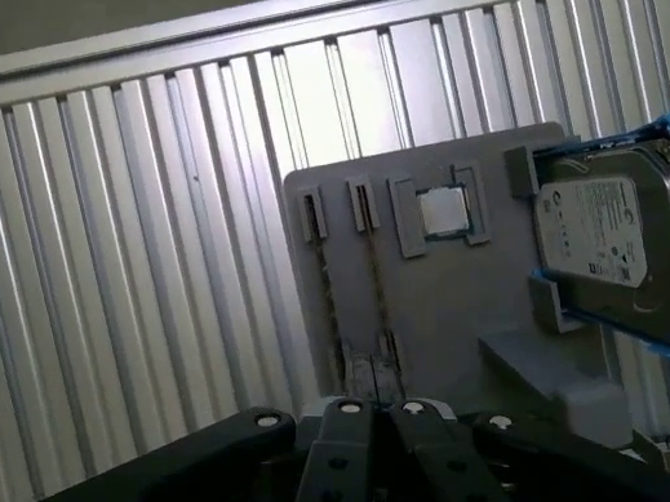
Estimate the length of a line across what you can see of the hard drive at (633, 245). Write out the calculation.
Real size ≈ 10.5 cm
Endpoints: (623, 137), (643, 337)
Apparent size = √((643 - 623)² + (337 - 137)²) = 201 px
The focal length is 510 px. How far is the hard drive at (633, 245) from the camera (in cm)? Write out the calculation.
Depth = focal length · real size / apparent size = 510 · 10.5 / 201 = 26.6 cm
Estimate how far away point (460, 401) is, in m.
0.368
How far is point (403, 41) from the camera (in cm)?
36.9
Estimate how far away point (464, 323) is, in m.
0.368
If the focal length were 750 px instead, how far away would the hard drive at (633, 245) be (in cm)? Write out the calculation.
Depth = focal length · real size / apparent size = 750 · 10.5 / 201 = 39.2 cm
